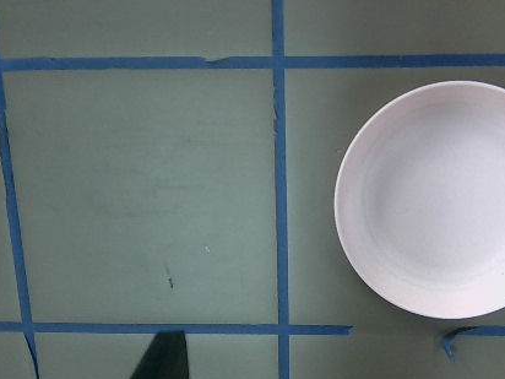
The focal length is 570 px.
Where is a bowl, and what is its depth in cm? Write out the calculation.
Pixel: (456, 187)
Opposite edges: (455, 81), (455, 318)
Span in pixels = 318 - 81 = 237 px
Physical span ≈ 19.6 cm
Distance = focal length × physical span / span in pixels = 570 × 19.6 / 237 = 47.1 cm
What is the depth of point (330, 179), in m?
0.489
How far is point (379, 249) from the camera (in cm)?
48.7
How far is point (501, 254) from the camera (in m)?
0.491
